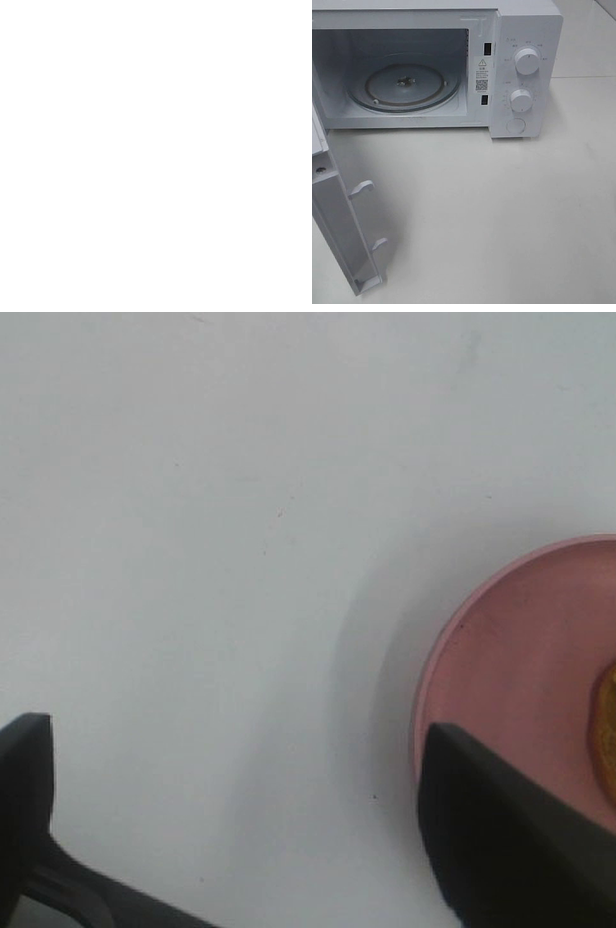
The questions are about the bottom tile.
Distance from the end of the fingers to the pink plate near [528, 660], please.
0.235 metres
